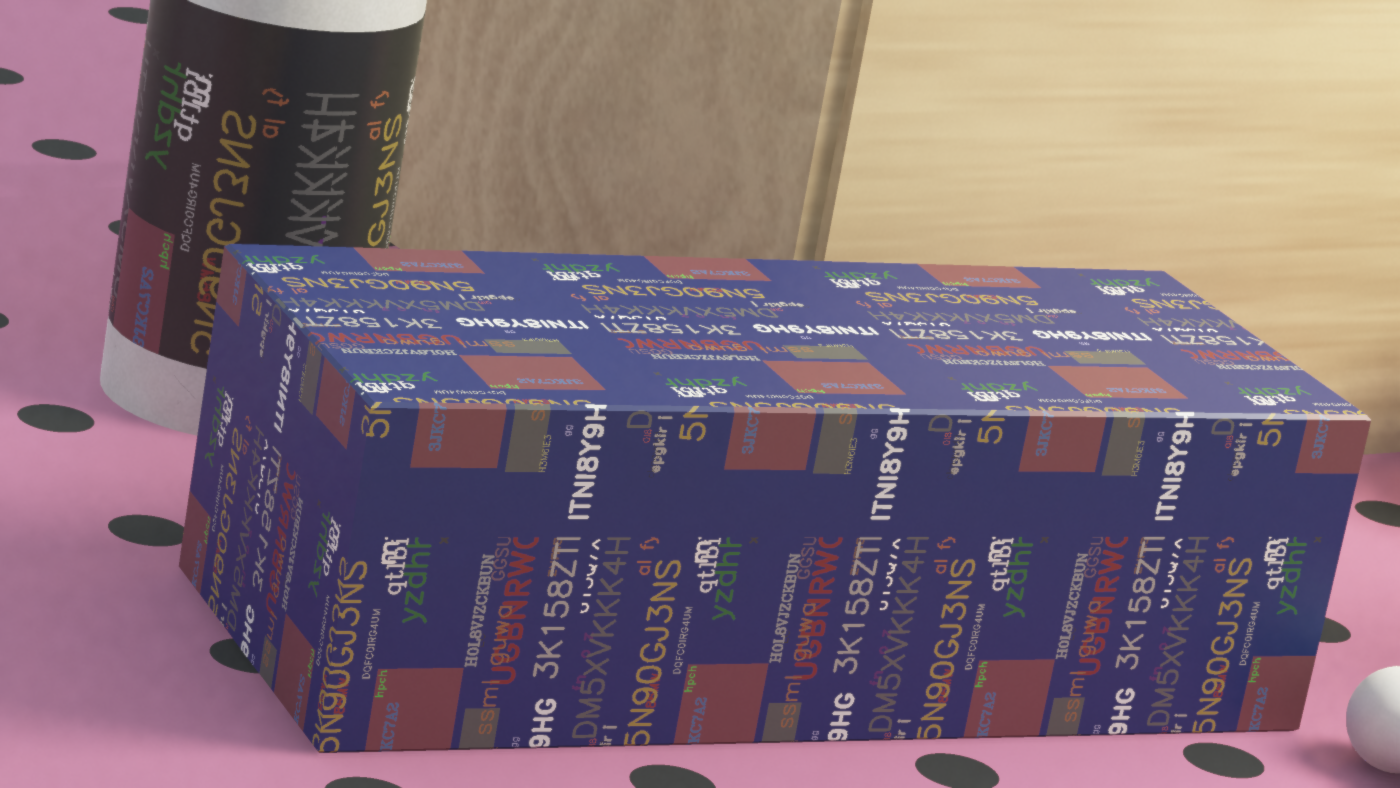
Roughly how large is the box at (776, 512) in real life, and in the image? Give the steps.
Physical size ≈ 22.4 cm
Edge pixels: (189, 495), (1345, 529)
Size in the image = sqrt((1345 - 189)^2 + (529 - 495)^2) = 1156 px
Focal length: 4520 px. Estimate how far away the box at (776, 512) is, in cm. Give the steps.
Distance = focal length * physical size / size in the image = 4520 * 22.4 / 1156 = 87.6 cm
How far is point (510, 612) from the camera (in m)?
0.809
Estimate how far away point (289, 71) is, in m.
0.918
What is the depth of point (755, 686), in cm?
83.7
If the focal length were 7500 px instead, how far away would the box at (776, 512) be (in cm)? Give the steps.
Distance = focal length * physical size / size in the image = 7500 * 22.4 / 1156 = 145.3 cm
